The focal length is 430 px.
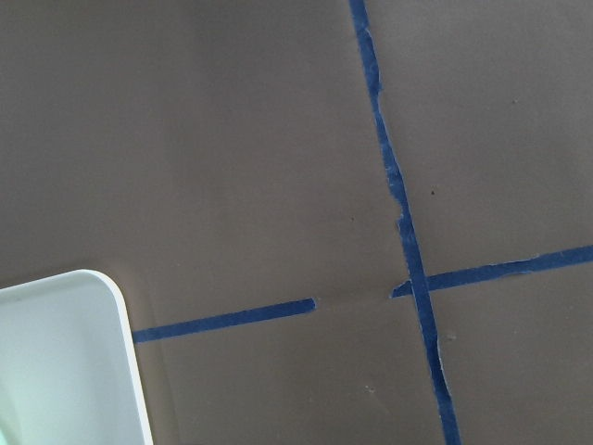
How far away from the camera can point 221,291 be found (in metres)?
0.322

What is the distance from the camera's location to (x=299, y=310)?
307 millimetres

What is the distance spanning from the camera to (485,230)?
10.83 inches

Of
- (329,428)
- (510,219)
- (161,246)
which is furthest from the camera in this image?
(161,246)

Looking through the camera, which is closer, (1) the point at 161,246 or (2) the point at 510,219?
(2) the point at 510,219

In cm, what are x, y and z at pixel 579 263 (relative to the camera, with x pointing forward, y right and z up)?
(26.2, 17.3, -2.6)

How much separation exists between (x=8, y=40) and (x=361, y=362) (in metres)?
0.400

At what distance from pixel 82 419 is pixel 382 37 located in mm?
374

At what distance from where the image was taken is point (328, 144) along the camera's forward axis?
0.986 ft

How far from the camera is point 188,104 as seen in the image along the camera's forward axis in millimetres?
328

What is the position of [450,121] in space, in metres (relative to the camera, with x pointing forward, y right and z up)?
(0.280, 0.100, 0.065)

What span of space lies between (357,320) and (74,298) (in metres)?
0.231

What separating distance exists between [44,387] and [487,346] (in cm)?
35.1

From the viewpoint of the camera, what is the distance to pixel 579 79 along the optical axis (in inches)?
10.28

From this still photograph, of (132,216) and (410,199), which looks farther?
(132,216)

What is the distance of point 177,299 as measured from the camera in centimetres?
33.1

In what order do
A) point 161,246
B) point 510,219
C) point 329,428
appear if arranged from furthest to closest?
point 161,246 → point 329,428 → point 510,219

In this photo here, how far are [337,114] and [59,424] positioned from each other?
0.337 m

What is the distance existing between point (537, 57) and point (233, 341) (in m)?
0.280

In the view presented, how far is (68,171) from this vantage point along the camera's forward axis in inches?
14.04

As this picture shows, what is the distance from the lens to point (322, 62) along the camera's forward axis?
0.301 metres

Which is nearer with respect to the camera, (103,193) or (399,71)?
(399,71)

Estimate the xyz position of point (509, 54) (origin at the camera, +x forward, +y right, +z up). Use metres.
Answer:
(0.271, 0.134, 0.106)
